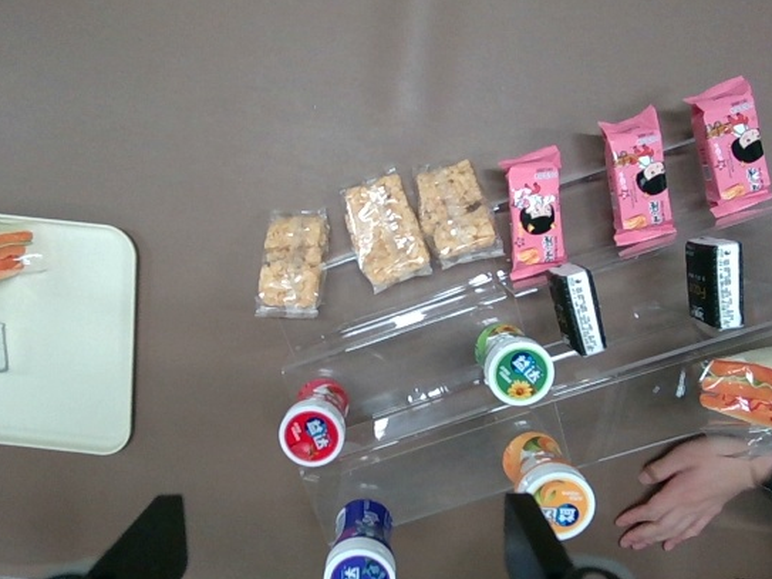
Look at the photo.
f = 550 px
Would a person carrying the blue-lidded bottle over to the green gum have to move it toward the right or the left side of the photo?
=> right
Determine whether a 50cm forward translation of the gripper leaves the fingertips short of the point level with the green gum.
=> no
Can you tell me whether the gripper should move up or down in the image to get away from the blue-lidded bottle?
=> up
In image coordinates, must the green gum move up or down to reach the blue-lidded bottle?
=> down
